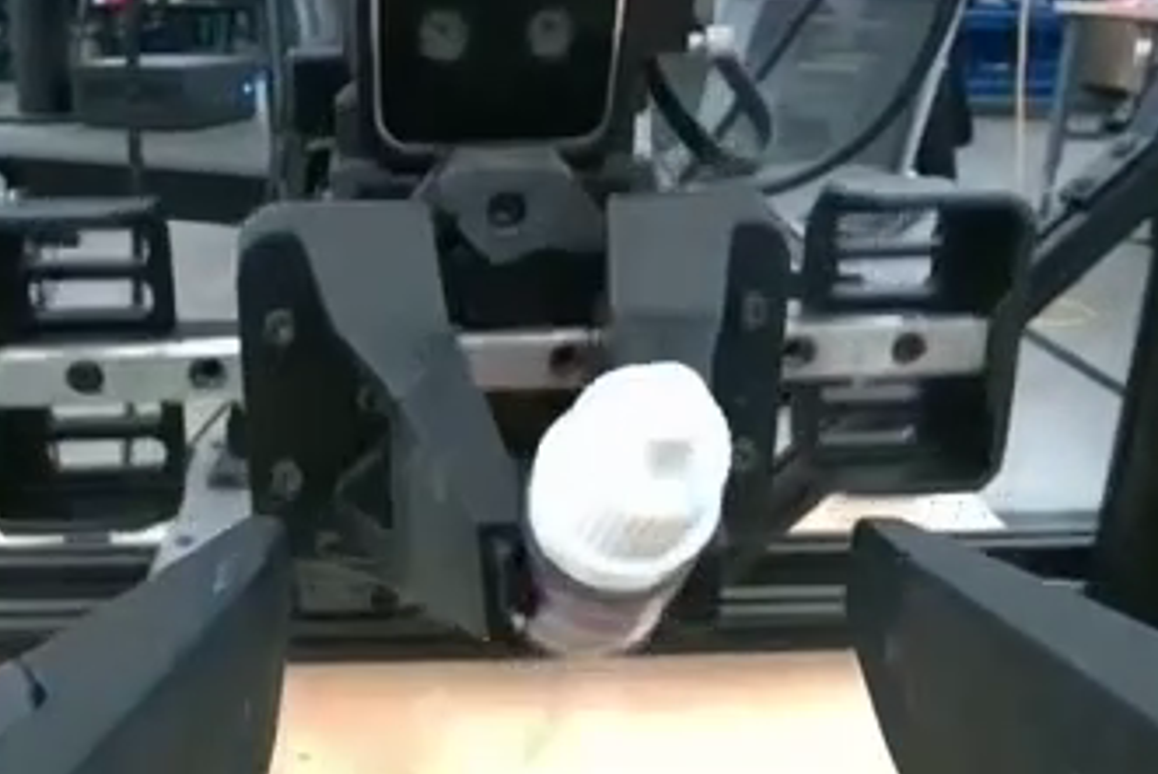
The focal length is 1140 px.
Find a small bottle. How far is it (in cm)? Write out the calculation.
Pixel: (638, 453)
Edge pixels: (529, 507), (718, 512)
Size in the image = sqrt((718 - 529)**2 + (512 - 507)**2) = 189 px
True size ~ 1.8 cm
Distance from the camera = focal length * true size / size in the image = 1140 * 1.8 / 189 = 10.9 cm
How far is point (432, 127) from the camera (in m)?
0.206
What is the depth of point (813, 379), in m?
0.204
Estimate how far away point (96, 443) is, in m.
0.200
